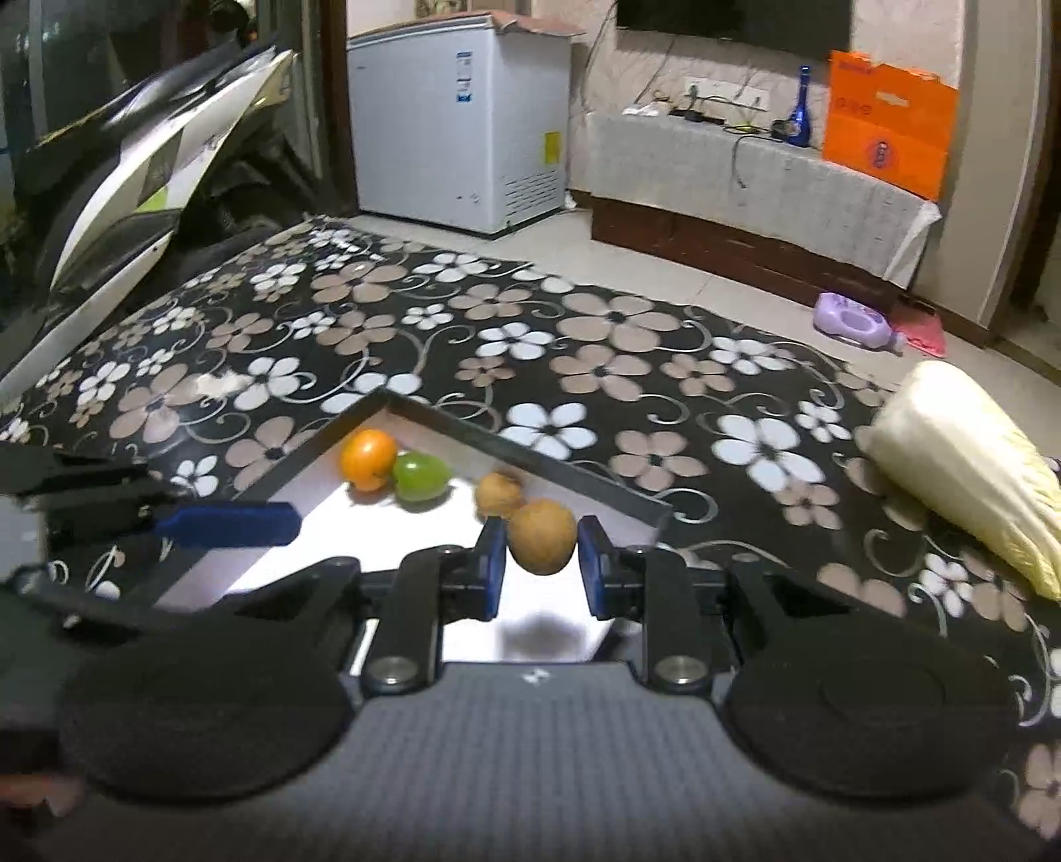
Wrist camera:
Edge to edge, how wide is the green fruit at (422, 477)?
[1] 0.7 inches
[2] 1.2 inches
[2]
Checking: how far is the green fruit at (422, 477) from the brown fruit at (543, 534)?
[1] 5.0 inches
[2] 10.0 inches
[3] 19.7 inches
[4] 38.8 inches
[1]
